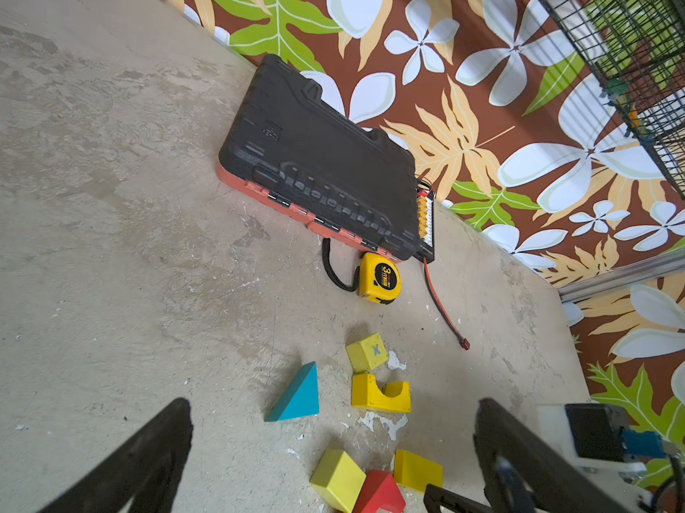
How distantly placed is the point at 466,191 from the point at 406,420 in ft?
1.452

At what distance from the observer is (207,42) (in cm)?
39.2

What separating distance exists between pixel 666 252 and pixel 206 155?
0.930 m

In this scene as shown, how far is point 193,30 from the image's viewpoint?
0.386 meters

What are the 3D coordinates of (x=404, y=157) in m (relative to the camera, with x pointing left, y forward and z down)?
(-0.097, 0.456, -0.146)

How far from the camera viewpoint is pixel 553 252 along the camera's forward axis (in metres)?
0.704

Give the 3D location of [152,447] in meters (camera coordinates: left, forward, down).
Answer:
(0.049, 0.073, 0.046)

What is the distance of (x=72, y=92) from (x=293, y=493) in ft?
1.298

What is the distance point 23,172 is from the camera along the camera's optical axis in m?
0.219

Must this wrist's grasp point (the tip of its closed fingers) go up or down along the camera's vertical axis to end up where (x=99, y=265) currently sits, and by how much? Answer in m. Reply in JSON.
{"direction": "up", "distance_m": 0.043}

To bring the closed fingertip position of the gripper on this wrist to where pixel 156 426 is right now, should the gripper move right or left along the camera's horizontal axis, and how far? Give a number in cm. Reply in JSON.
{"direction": "left", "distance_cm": 4.7}

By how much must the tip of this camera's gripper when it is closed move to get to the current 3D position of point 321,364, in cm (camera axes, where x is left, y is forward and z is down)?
(1.9, 20.8, 5.5)

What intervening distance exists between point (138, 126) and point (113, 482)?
0.326 meters

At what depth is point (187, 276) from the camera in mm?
260

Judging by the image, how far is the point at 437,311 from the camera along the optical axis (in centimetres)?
44.4

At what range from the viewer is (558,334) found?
0.653 metres

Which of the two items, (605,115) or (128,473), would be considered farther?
(605,115)

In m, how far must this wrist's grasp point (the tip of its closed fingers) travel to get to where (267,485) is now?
0.195

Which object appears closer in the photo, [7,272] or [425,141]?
[7,272]

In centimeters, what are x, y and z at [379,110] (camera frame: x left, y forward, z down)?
(-6.4, 49.6, -23.5)

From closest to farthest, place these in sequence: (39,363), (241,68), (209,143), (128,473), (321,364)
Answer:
(128,473), (39,363), (321,364), (209,143), (241,68)

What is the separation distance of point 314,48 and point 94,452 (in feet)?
1.642

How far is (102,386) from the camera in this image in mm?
199

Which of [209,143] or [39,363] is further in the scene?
[209,143]

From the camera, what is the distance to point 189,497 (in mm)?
204

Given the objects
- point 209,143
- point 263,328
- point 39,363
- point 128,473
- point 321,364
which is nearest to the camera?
point 128,473

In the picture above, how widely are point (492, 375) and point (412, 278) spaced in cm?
19.3
